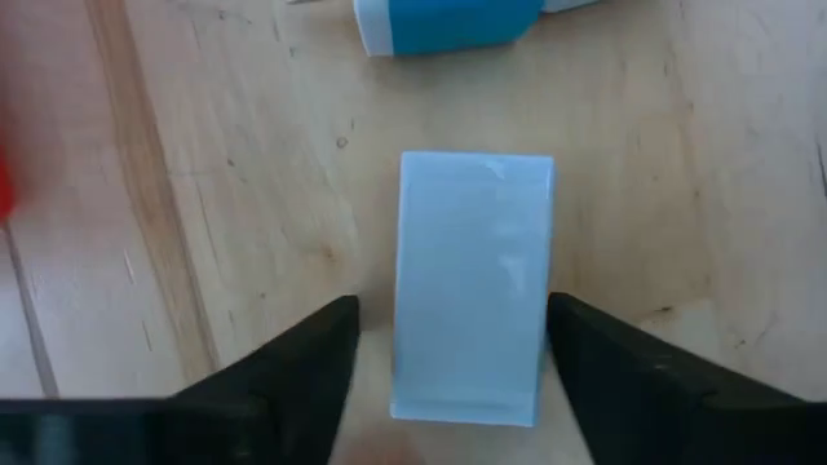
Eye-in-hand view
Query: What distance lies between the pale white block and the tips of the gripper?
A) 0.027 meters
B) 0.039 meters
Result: A) 0.027 meters
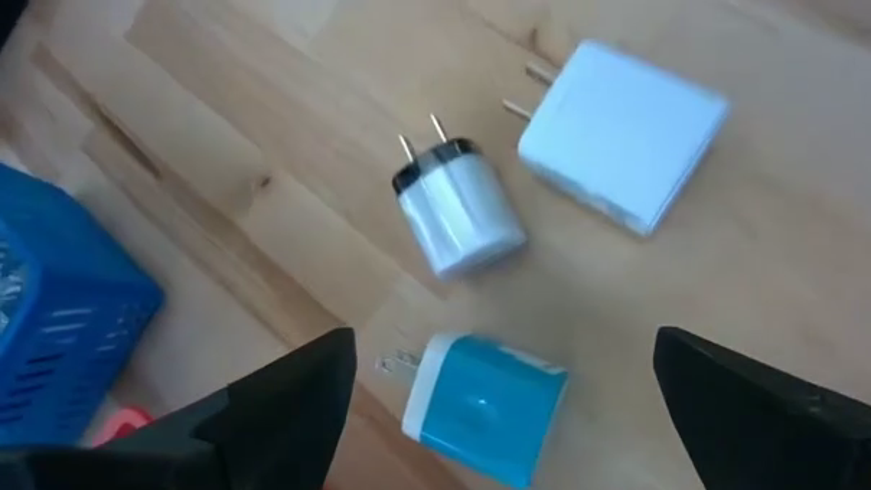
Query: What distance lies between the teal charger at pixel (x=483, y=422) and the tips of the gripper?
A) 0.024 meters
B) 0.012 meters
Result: A) 0.024 meters
